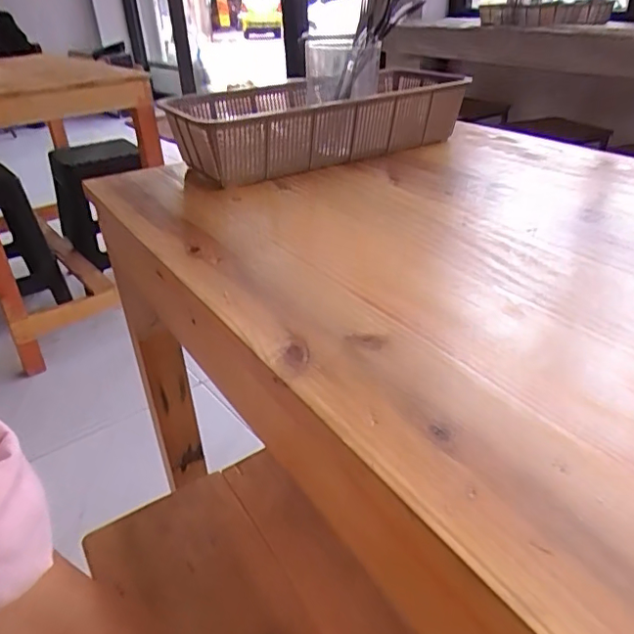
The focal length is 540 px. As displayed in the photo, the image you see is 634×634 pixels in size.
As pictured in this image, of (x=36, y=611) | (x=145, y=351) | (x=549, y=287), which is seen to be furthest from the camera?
(x=145, y=351)

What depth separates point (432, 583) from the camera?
21.4 cm

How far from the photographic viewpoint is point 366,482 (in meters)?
0.228

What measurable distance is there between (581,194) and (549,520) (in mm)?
373

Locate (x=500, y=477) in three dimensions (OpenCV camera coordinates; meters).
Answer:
(0.072, 0.064, 0.214)

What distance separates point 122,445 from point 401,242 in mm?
1507

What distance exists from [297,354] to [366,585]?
32.8cm

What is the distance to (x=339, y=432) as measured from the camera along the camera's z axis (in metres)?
0.238

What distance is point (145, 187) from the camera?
0.576 m

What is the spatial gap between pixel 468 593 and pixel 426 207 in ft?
1.127

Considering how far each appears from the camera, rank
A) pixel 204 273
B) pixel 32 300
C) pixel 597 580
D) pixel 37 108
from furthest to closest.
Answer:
1. pixel 32 300
2. pixel 37 108
3. pixel 204 273
4. pixel 597 580

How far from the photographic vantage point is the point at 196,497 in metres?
0.604

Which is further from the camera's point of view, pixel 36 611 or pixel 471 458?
pixel 36 611

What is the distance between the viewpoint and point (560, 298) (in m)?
0.330

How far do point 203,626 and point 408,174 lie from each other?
1.532 feet

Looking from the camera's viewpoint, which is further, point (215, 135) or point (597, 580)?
point (215, 135)

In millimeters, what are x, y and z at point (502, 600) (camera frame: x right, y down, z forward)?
(58, 89, 171)

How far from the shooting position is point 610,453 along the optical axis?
222mm

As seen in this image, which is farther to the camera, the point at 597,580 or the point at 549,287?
the point at 549,287

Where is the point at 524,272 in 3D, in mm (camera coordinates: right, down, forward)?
(138, -30, 360)

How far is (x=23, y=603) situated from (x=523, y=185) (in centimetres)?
48.5

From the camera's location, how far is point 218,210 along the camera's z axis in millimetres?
498

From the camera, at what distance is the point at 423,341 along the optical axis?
29.8 centimetres
